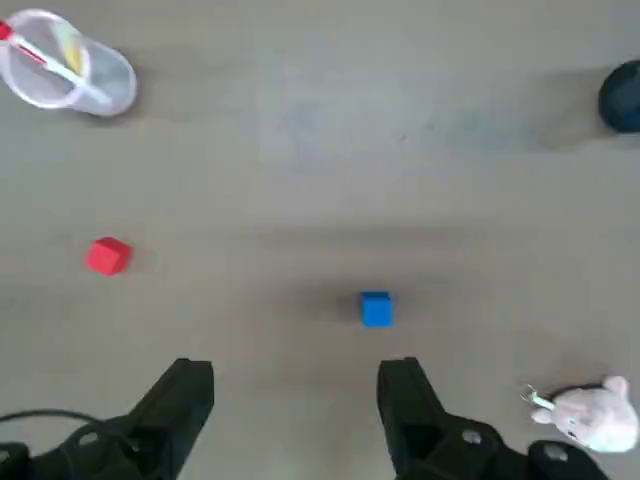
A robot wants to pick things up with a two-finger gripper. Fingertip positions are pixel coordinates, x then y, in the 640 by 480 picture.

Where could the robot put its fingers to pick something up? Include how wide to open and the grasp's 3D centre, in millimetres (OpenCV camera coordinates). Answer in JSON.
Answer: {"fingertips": [[85, 244], [141, 264]], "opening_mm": 76, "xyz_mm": [-274, 14, 502]}

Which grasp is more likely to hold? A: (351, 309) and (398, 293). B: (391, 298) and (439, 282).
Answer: A

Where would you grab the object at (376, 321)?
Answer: [[353, 305], [396, 305]]

